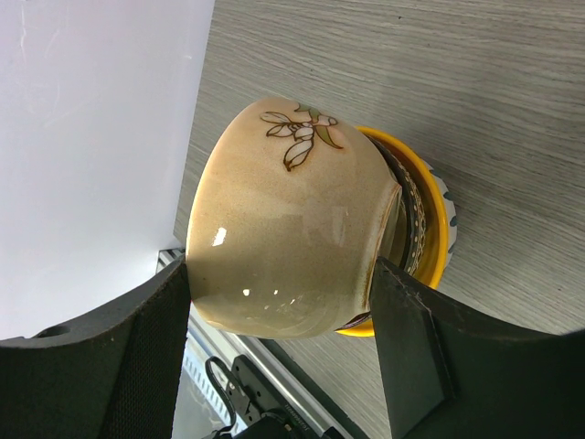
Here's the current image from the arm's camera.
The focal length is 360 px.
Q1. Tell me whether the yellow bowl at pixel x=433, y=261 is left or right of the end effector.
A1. The answer is right.

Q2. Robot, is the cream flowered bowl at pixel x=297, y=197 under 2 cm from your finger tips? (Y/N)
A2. N

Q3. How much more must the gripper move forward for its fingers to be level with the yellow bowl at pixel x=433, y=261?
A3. 0.02 m or so.

